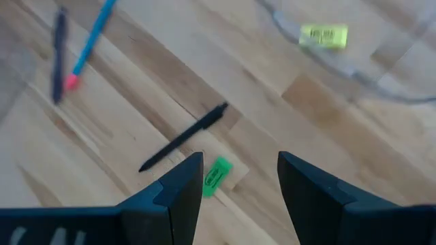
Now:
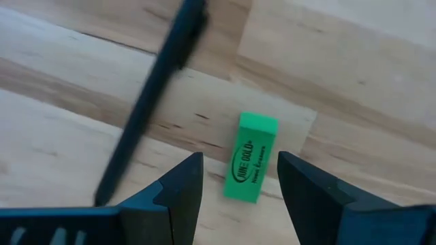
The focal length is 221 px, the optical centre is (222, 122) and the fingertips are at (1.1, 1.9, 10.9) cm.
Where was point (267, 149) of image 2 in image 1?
[223, 175]
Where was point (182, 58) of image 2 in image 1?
[206, 126]
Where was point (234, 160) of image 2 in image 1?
[208, 175]
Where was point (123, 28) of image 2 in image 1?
[189, 105]
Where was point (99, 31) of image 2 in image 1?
[179, 101]
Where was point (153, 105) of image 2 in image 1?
[186, 138]
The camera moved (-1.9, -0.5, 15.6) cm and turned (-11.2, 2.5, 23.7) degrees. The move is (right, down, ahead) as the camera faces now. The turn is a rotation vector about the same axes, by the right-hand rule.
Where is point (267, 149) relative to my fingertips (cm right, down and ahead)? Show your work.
Match in image 1: (223, 175)
Lens distortion: small
With the camera's turn undone = (223, 175) rotated by (11.2, -2.5, -23.7) degrees = (226, 129)
Disparity in x = 226 - 267 = -41 px
Pixels from centre = 226 - 222 = 4 px
Depth = (focal length · move right - pixels from centre · move ahead) / disparity = (221 · (-1.9) - 4 · 15.6) / (-41) = (-419.9 - 62.4) / (-41) = -482.3 / (-41) = 11.8 cm
Right of the camera = (x - centre x) · depth / focal length = (267 - 222) · 11.8 / 221 = 2.4 cm
Down from the camera = (y - centre y) · depth / focal length = (149 - 122) · 11.8 / 221 = 1.4 cm
From the fingertips = (right, down, depth) - fingertips = (2.4, 1.4, 11.8) - (1.1, 1.9, 10.9) = (1.3, -0.5, 0.9) cm
Between the fingers? maybe
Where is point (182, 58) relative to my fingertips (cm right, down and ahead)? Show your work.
Match in image 1: (206, 126)
Lens distortion: small
With the camera's turn undone = (206, 126) rotated by (11.2, -2.5, -23.7) degrees = (190, 92)
Disparity in y = 92 - 58 = 34 px
Pixels from centre = 92 - 122 = -30 px
Depth = (focal length · move down - pixels from centre · move ahead) / disparity = (221 · (-0.5) - (-30) · 15.6) / 34 = (-110.5 - (-468)) / 34 = 357.5 / 34 = 10.5 cm
Right of the camera = (x - centre x) · depth / focal length = (182 - 222) · 10.5 / 221 = -1.9 cm
Down from the camera = (y - centre y) · depth / focal length = (58 - 122) · 10.5 / 221 = -3.0 cm
From the fingertips = (right, down, depth) - fingertips = (-1.9, -3.0, 10.5) - (1.1, 1.9, 10.9) = (-3.0, -4.9, -0.4) cm
Between the fingers? no
